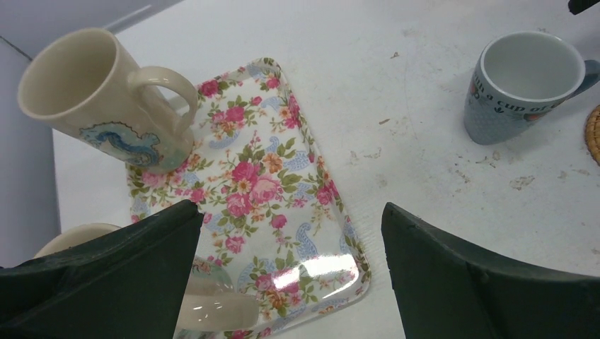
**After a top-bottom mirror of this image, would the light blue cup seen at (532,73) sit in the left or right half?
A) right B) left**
A

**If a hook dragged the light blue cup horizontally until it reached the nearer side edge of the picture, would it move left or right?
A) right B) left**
A

